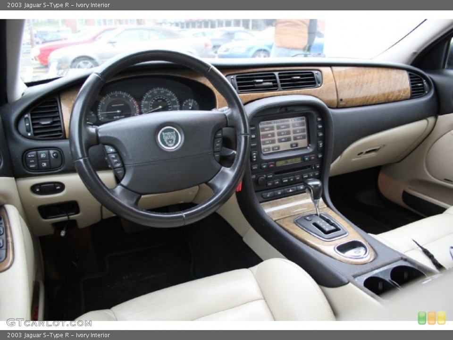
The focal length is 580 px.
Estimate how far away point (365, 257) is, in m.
1.498
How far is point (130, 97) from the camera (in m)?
1.544
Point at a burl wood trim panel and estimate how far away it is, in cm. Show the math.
Pixel: (220, 101)
Edge pixels: (60, 95), (333, 82)
Span in pixels = √((333 - 60)² + (95 - 82)²) = 273 px
Actual span ≈ 78.3 cm
Distance from the camera = focal length · actual span / span in pixels = 580 · 78.3 / 273 = 166.4 cm
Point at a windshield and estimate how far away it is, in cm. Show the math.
Pixel: (199, 40)
Edge pixels: (23, 46), (420, 20)
Span in pixels = √((420 - 23)² + (46 - 20)²) = 398 px
Actual span ≈ 118.9 cm
Distance from the camera = focal length · actual span / span in pixels = 580 · 118.9 / 398 = 173.3 cm
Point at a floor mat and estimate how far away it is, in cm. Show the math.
Pixel: (137, 275)
Edge pixels: (81, 296), (191, 254)
Span in pixels = √((191 - 81)² + (296 - 254)²) = 118 px
Actual span ≈ 38.3 cm
Distance from the camera = focal length · actual span / span in pixels = 580 · 38.3 / 118 = 188.3 cm
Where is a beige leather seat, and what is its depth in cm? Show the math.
Pixel: (230, 298)
Edge pixels: (77, 319), (321, 291)
Span in pixels = √((321 - 77)² + (319 - 291)²) = 246 px
Actual span ≈ 57.7 cm
Distance from the camera = focal length · actual span / span in pixels = 580 · 57.7 / 246 = 136.0 cm
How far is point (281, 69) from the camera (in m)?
1.707
